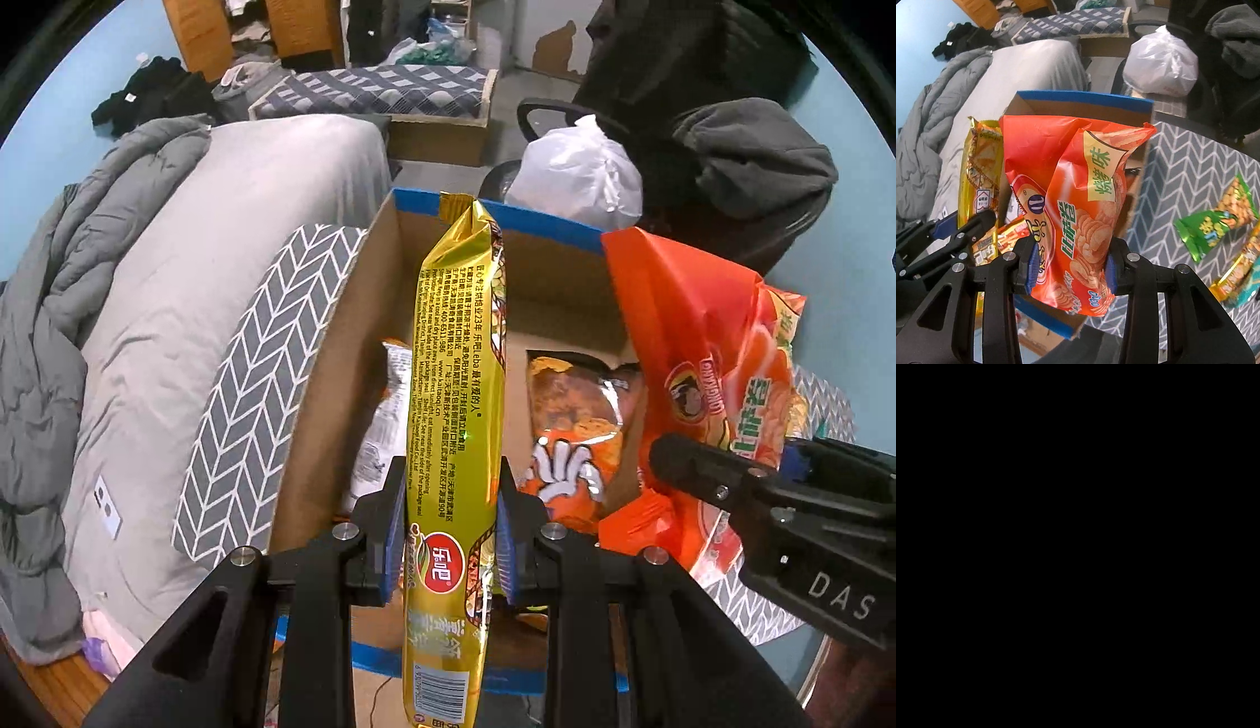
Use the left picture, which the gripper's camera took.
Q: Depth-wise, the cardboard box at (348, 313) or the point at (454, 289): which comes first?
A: the point at (454, 289)
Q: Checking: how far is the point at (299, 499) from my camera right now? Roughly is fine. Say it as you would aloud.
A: seventeen centimetres
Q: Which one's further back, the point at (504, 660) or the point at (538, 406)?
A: the point at (538, 406)
